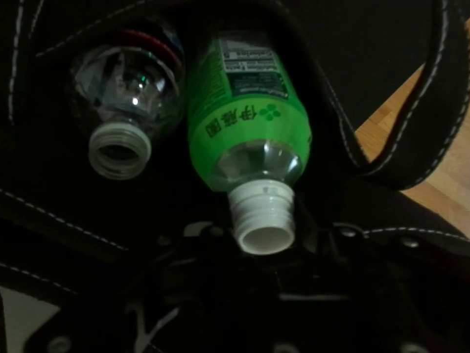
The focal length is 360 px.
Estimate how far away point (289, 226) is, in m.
0.146
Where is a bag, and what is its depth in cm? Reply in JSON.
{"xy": [5, 241], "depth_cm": 16.6}
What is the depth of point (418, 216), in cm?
17.0
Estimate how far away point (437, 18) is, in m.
0.169
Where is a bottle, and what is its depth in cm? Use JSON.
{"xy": [127, 75], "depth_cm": 16.9}
